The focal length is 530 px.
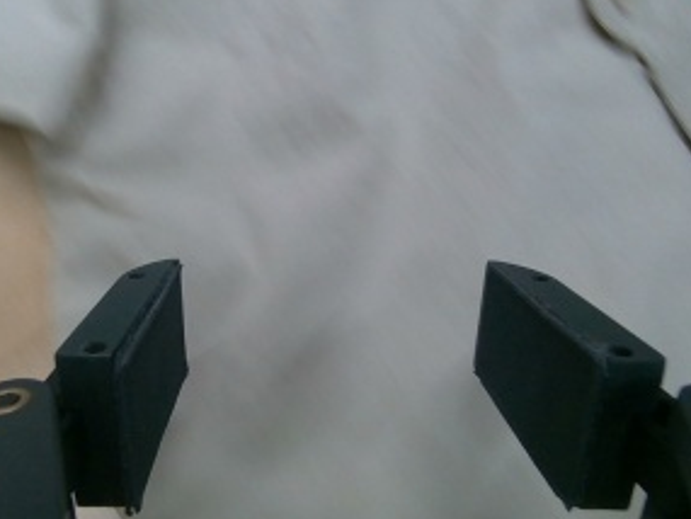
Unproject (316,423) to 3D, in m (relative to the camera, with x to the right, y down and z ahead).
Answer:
(-0.007, 0.038, 0.121)

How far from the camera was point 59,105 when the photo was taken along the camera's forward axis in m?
0.15

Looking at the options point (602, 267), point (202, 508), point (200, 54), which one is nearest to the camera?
point (202, 508)

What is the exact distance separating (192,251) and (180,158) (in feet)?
0.10

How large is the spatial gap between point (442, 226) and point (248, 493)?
8.5 cm

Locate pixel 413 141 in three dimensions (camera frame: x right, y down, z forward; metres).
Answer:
(0.020, -0.035, 0.162)

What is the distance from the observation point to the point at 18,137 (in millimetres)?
148

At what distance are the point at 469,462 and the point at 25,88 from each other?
0.17 meters

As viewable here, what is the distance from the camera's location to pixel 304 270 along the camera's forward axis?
13.8cm

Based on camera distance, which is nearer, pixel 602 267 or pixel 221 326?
pixel 221 326

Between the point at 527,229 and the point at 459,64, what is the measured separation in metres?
0.06

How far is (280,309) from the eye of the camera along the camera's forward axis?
133 millimetres

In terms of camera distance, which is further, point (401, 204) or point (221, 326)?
point (401, 204)

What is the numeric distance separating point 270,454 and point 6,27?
0.17 meters

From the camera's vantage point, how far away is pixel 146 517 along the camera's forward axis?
4.26 inches

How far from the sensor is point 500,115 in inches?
6.71

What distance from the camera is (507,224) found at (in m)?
0.15

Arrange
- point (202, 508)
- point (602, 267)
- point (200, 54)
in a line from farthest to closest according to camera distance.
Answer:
point (200, 54) > point (602, 267) > point (202, 508)

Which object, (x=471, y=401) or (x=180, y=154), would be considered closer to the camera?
(x=471, y=401)

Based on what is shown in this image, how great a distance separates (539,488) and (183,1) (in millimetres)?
184

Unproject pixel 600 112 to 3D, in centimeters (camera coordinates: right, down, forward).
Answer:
(8.0, -4.6, 17.6)

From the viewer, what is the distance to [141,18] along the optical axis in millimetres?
175

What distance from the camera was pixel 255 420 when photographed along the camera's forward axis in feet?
0.39
